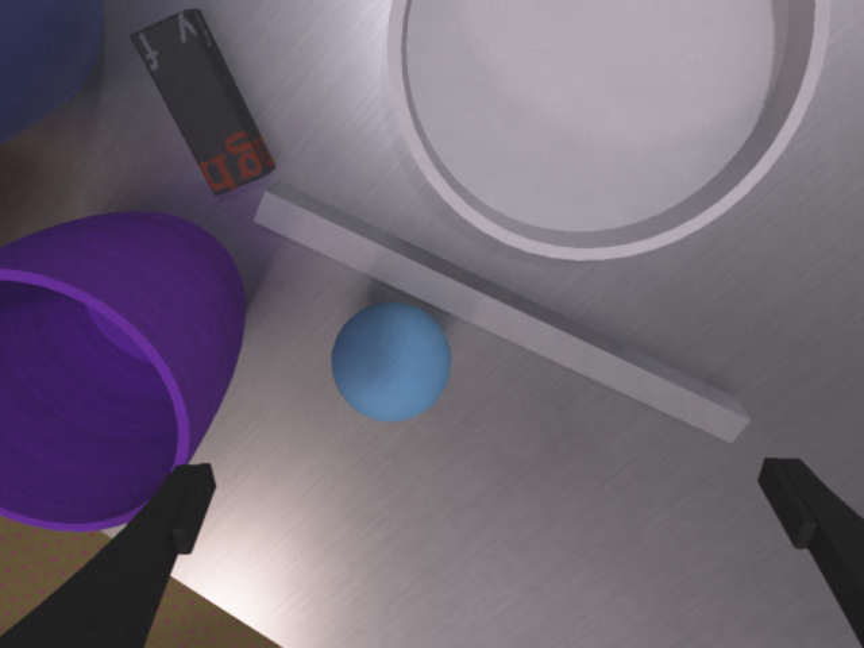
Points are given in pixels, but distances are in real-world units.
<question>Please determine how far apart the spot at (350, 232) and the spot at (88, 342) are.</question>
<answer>10 centimetres.</answer>
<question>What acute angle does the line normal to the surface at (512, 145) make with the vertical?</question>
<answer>0°.</answer>
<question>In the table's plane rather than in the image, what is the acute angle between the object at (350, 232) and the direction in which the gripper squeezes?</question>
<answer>27°.</answer>
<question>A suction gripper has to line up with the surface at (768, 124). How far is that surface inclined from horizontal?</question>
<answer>90°.</answer>
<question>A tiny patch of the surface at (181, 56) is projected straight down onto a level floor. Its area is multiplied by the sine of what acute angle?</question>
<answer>90°.</answer>
